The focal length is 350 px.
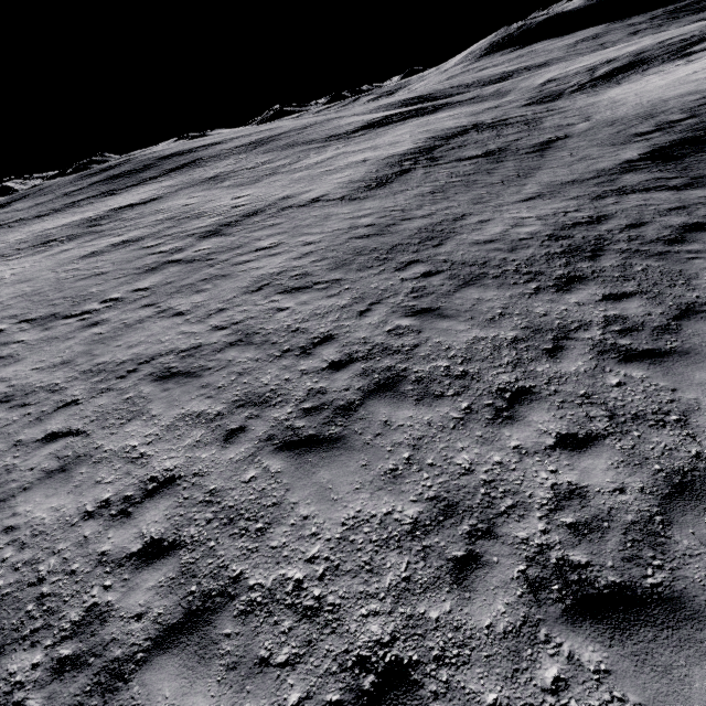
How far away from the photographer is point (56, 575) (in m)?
4.64

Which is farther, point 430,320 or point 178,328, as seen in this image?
point 178,328

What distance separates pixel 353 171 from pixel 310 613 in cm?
2347

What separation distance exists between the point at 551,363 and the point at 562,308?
6.11 feet

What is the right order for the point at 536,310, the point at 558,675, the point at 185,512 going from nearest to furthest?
the point at 558,675 → the point at 185,512 → the point at 536,310

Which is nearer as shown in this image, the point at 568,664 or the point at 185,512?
the point at 568,664

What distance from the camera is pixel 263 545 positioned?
448cm

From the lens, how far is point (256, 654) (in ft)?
11.8

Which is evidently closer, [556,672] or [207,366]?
[556,672]

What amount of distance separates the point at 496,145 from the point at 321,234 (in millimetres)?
13040

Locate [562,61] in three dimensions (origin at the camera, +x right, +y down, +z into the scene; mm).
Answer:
(41305, -57653, 69750)

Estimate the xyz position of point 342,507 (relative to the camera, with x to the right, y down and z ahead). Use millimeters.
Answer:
(-139, 2062, 4695)

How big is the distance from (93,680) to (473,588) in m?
4.08

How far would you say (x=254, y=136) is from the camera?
195ft

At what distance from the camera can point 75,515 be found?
5352 mm

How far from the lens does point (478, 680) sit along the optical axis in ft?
10.4

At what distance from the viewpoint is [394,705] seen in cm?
313

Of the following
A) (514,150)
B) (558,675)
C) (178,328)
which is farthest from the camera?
(514,150)

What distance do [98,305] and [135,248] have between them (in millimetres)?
7754

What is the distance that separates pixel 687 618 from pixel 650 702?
0.84m

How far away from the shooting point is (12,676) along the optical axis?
12.5 feet

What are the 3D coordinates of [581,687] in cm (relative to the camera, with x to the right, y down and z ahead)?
(195, 286, 301)

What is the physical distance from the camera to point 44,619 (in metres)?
4.23
